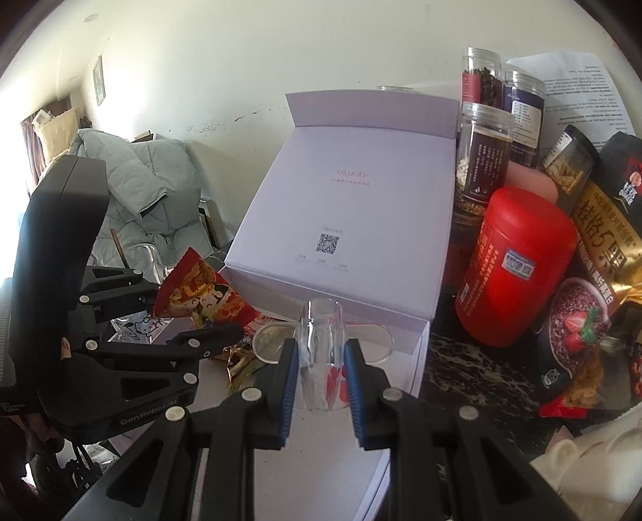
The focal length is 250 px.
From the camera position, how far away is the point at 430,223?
225 mm

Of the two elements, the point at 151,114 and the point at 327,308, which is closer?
the point at 327,308

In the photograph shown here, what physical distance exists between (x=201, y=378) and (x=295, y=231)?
0.596ft

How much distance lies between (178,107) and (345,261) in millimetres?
864

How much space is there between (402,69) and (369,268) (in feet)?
1.140

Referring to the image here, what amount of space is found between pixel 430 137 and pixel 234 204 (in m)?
0.650

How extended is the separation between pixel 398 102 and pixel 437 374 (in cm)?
30.7

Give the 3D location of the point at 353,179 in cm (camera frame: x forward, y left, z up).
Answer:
(26.9, -3.6, 9.0)

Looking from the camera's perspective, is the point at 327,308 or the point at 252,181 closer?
the point at 327,308

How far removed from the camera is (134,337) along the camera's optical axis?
20.2 cm

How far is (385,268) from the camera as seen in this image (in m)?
0.222

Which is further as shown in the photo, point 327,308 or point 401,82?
point 401,82

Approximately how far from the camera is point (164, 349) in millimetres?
110

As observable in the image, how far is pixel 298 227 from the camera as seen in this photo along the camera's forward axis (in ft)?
0.861

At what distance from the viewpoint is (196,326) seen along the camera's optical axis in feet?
0.517

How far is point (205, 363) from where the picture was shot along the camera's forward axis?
0.762 ft

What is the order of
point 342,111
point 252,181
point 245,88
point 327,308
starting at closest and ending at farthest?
point 327,308, point 342,111, point 245,88, point 252,181

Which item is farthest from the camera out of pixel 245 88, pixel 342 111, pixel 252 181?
pixel 252 181

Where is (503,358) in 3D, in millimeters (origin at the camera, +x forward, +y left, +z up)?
(212, -203, -104)

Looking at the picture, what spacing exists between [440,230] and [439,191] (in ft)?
0.153

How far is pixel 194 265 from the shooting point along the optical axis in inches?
6.01

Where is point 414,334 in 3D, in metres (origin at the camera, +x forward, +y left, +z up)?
(0.212, -0.085, -0.066)

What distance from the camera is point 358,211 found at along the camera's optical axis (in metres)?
0.251
